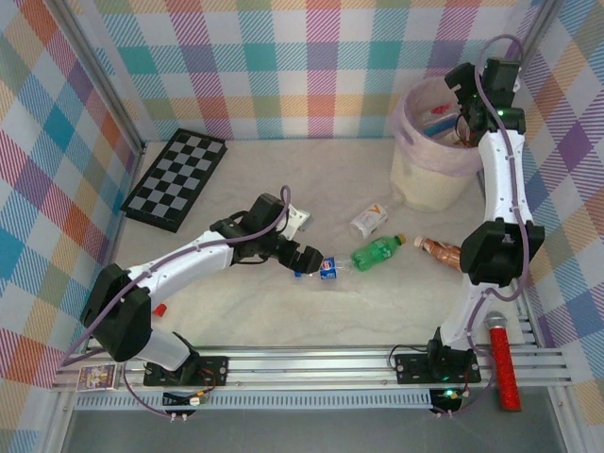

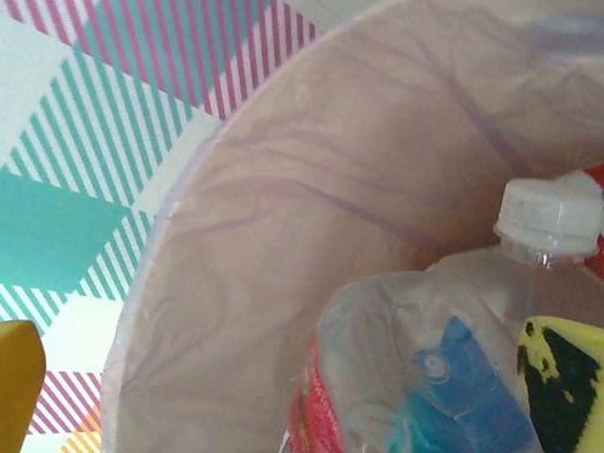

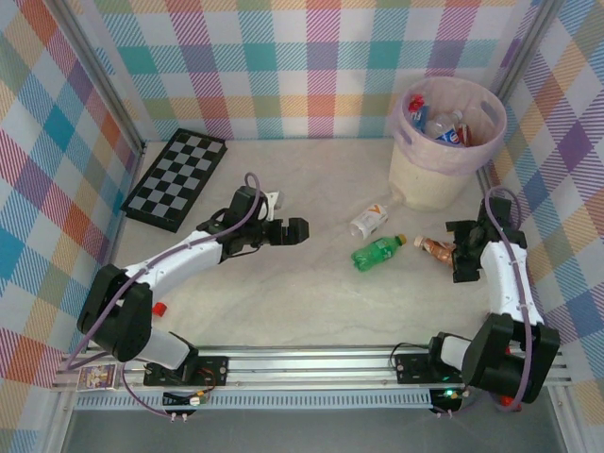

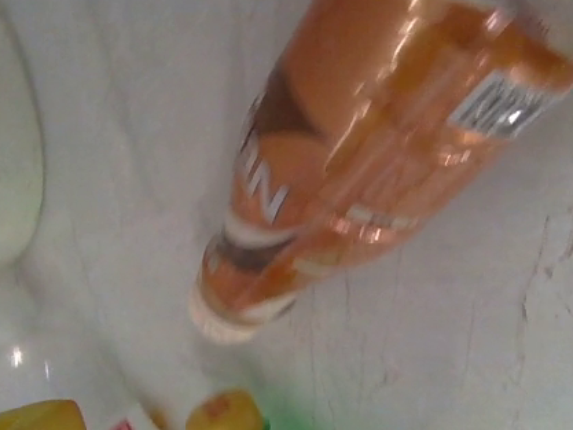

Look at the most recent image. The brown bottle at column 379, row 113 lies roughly 5.9 cm from the fingertips.
